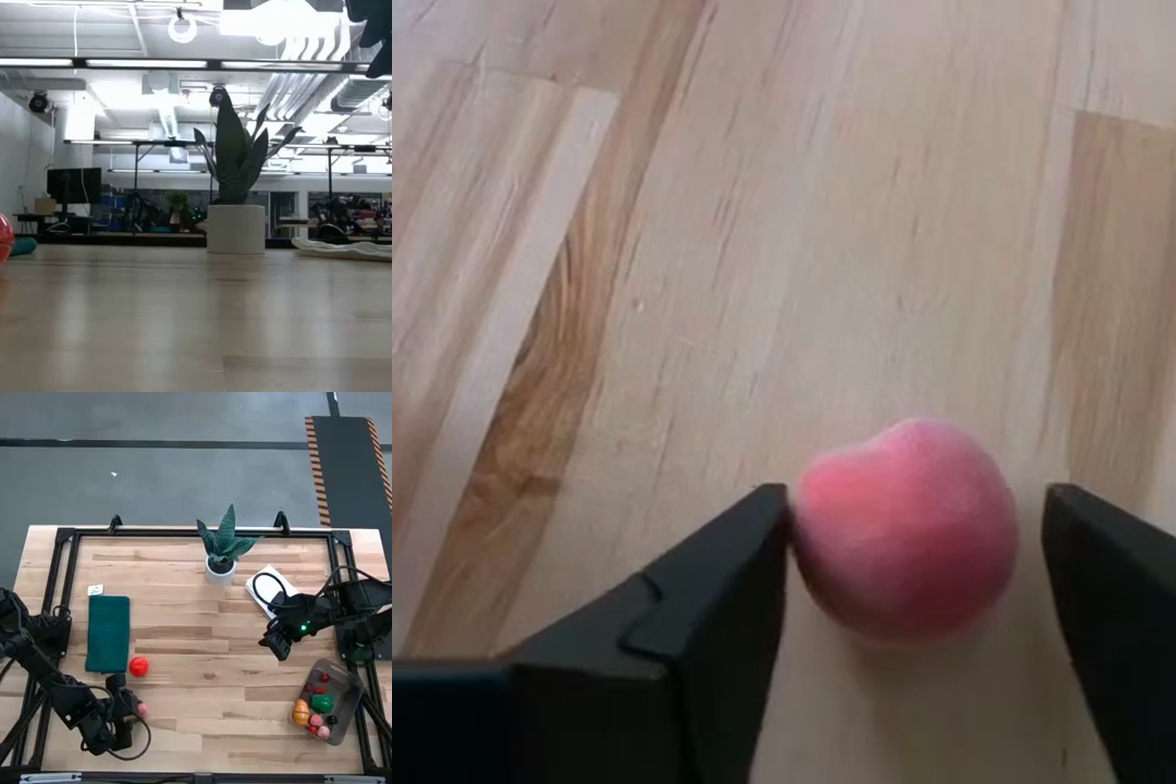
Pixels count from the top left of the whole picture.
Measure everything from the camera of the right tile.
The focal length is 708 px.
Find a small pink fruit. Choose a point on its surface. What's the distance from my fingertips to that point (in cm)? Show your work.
Where the fingertips would meet: pixel (929, 521), depth ≈ 11.0 cm
Small pink fruit: pixel (904, 526), depth ≈ 9.8 cm
Ahead = object depth - fingertip depth = 9.8 - 11.0 = -1.2 cm
Right of the fingertips ≈ -0.5 cm
Down from the fingertips ≈ -0.1 cm
Total distance = √(ahead² + right² + down²) = √((-1.2)² + (-0.5)² + (-0.1)²) = 1.3 cm
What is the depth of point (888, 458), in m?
0.104
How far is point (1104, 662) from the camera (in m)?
0.086
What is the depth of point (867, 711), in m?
0.124
